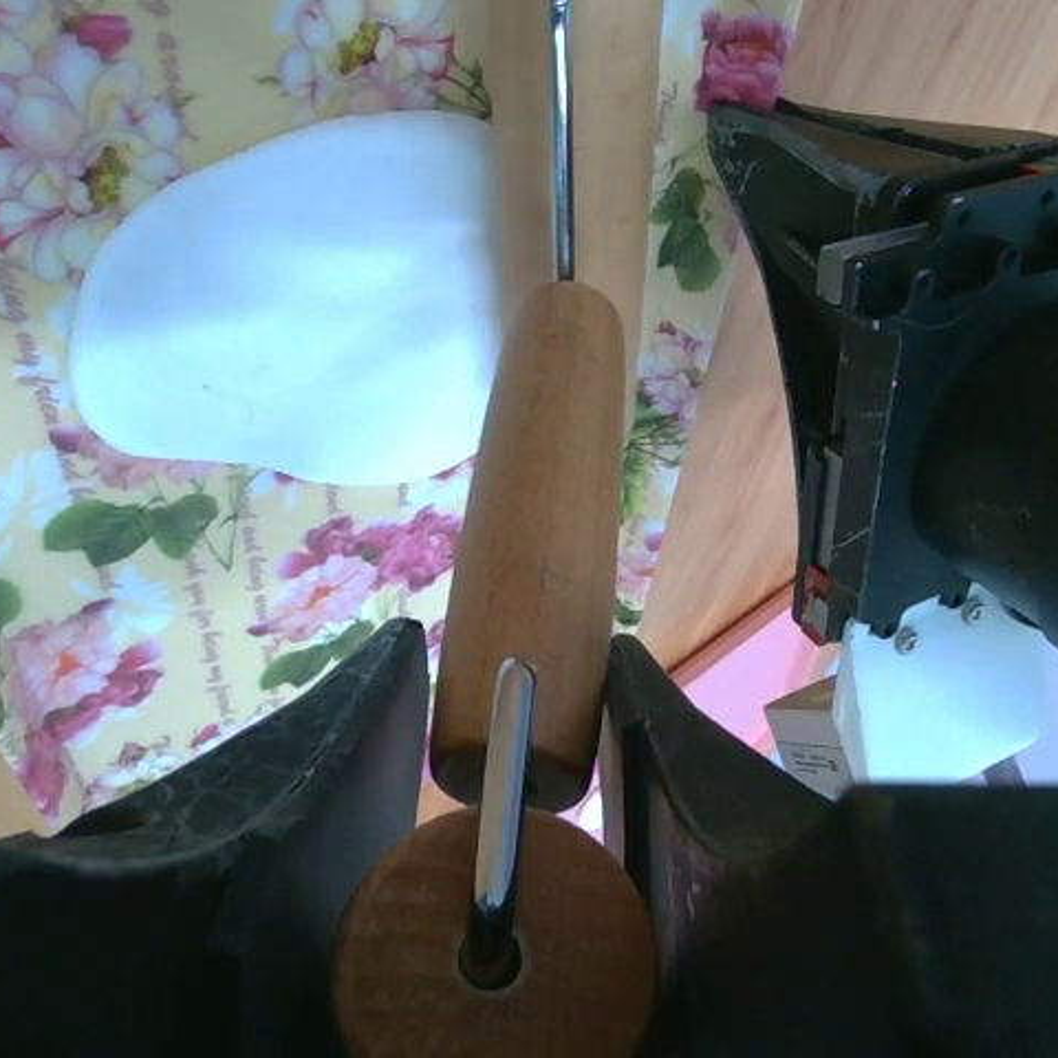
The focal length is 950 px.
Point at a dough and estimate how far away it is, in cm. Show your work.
Pixel: (285, 336)
Edges: (80, 298), (497, 298)
Size in pixels = 497 - 80 = 417 px
Real size: about 9.2 cm
Distance = focal length * real size / size in pixels = 950 * 9.2 / 417 = 21.0 cm
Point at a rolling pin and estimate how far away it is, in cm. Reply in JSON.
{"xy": [494, 946], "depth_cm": 8.8}
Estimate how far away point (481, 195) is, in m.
0.208
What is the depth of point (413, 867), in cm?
9.2
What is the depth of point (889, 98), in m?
0.292
